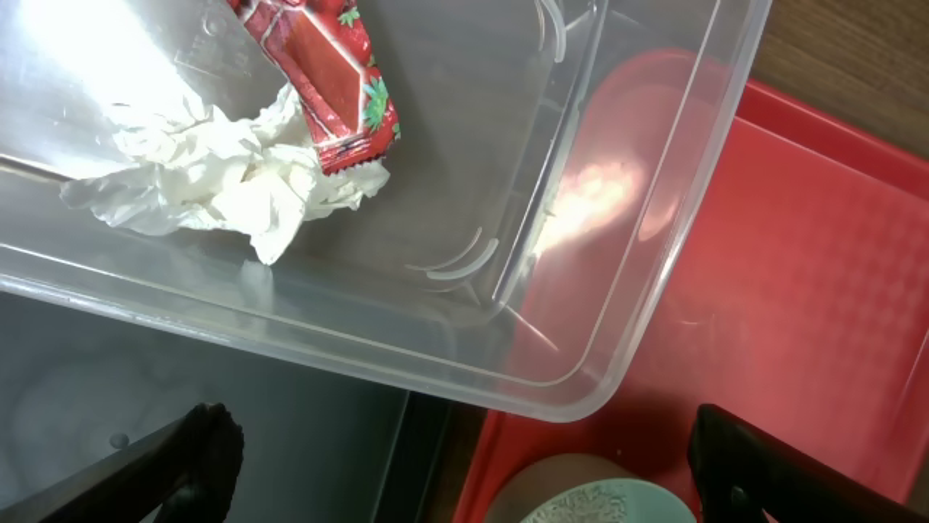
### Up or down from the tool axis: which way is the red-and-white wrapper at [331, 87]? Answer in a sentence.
In the tool frame, pointing straight at the red-and-white wrapper at [331, 87] requires the gripper to move up.

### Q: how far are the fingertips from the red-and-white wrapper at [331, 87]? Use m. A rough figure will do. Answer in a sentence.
The separation between the fingertips and the red-and-white wrapper at [331, 87] measures 0.13 m.

